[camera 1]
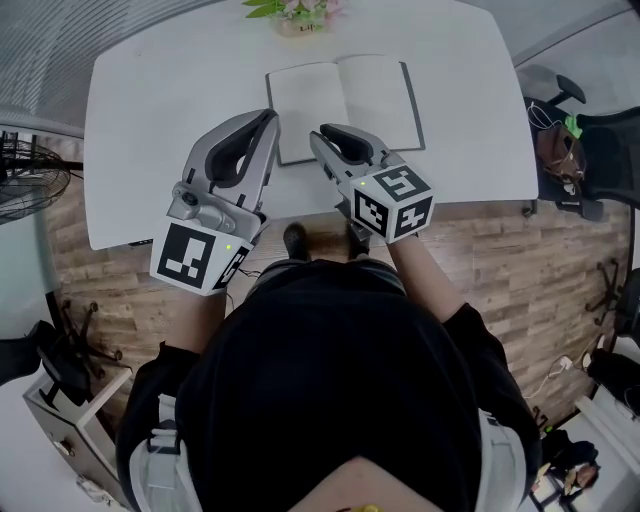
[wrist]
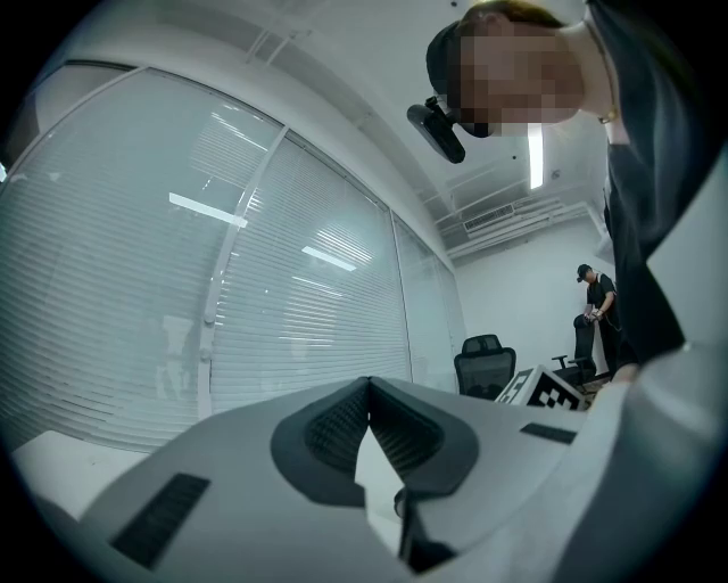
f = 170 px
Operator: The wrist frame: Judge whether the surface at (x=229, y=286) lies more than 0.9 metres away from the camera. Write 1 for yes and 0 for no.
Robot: 0
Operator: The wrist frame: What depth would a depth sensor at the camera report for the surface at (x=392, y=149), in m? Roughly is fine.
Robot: 1.8
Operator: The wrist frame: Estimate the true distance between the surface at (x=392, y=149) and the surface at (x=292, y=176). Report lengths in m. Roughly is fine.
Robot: 1.8
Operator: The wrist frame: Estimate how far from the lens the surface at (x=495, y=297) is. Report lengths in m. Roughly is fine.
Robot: 2.4
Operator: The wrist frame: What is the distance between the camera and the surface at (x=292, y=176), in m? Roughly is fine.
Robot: 0.8
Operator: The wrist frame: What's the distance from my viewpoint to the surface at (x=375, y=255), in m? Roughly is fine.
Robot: 1.1
